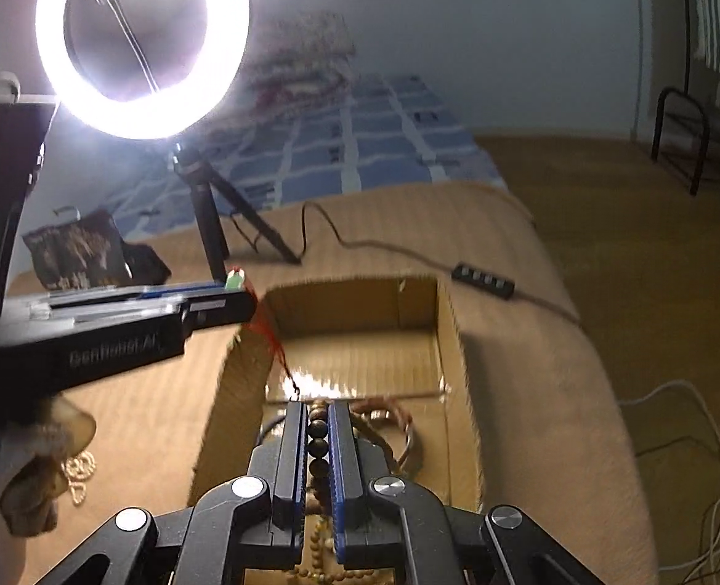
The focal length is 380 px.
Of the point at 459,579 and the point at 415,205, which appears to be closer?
the point at 459,579

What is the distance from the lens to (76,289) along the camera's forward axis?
452 mm

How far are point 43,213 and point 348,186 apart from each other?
0.754 meters

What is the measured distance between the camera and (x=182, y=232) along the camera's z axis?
585mm

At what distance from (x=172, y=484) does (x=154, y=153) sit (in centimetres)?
118.7

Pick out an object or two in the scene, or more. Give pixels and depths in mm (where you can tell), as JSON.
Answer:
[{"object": "box", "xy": [454, 337], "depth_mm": 272}, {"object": "ring light", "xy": [143, 23]}, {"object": "brown bead necklace", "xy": [319, 447]}]

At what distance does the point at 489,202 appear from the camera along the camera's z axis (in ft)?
1.701

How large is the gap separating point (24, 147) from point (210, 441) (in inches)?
8.58

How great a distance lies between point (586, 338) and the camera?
33.0 cm

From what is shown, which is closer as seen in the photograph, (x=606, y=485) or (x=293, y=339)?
(x=606, y=485)

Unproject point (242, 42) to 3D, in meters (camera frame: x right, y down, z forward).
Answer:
(-0.087, -0.205, 0.247)

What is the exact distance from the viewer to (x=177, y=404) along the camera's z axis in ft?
1.075

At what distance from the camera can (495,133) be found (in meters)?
1.546

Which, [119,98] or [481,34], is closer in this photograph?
[119,98]

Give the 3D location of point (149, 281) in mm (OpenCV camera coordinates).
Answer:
(-281, -18, 454)

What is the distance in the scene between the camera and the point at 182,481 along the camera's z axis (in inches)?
10.41

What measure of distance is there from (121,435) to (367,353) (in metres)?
0.261

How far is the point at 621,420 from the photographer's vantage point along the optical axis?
0.262 meters
